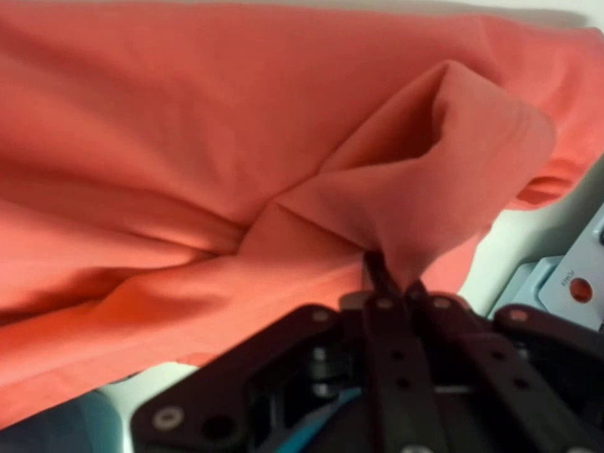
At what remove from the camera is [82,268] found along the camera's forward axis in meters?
0.17

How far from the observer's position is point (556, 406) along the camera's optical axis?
0.08 m

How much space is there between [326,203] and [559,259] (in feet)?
0.55

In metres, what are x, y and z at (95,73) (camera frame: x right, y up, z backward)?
(-0.066, 0.049, -0.148)

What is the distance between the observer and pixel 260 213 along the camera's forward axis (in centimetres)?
18.1

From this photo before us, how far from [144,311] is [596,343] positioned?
0.482ft

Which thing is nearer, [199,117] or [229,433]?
[229,433]

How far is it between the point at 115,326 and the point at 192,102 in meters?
0.09

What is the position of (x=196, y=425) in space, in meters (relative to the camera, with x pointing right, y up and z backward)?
(-0.019, -0.037, -0.085)

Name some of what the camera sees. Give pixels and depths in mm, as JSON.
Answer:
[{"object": "coral-red shirt", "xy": [195, 163], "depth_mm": 168}]

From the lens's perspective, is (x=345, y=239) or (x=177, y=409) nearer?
(x=177, y=409)

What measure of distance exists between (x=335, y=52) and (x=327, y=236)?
0.07 metres

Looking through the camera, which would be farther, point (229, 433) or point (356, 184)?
point (356, 184)

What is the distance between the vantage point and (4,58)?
0.14 m

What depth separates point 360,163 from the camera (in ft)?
0.56

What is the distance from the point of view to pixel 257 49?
0.16 metres

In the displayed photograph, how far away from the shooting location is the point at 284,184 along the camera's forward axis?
178mm

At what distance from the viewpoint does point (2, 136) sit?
5.82 inches
